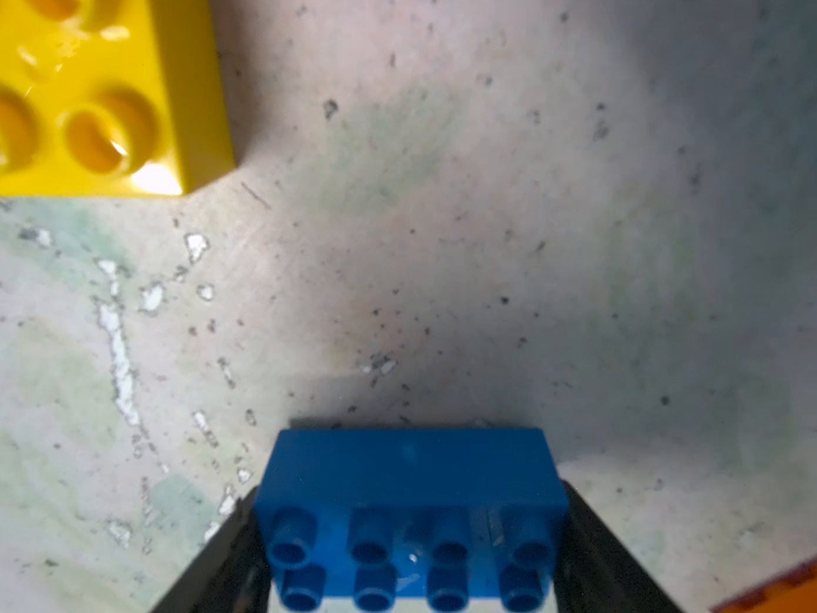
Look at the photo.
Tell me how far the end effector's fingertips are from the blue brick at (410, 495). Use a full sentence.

The straight-line distance between the gripper tips and the blue brick at (410, 495) is 2 centimetres.

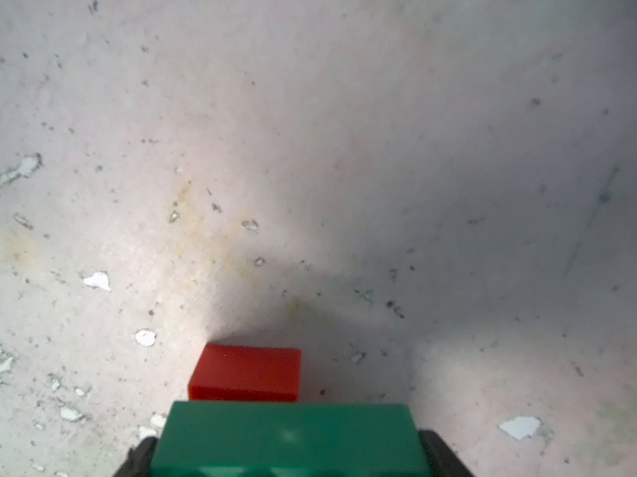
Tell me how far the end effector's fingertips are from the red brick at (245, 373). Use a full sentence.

The straight-line distance between the gripper tips and the red brick at (245, 373) is 2 centimetres.

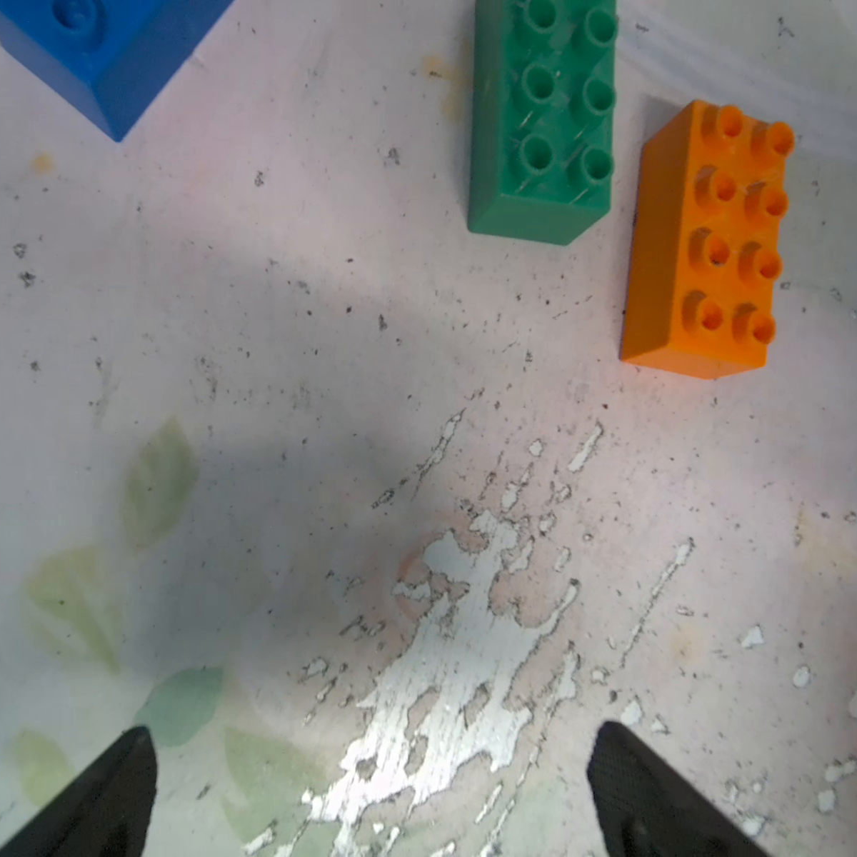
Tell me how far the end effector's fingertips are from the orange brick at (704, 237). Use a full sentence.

The straight-line distance between the gripper tips and the orange brick at (704, 237) is 14 centimetres.

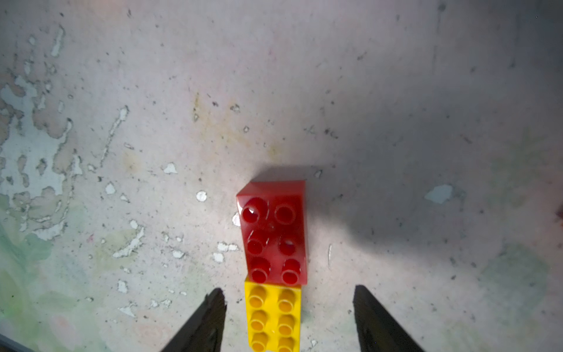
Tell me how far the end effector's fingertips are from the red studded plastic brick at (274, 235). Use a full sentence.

The straight-line distance between the gripper tips and the red studded plastic brick at (274, 235) is 3 centimetres.

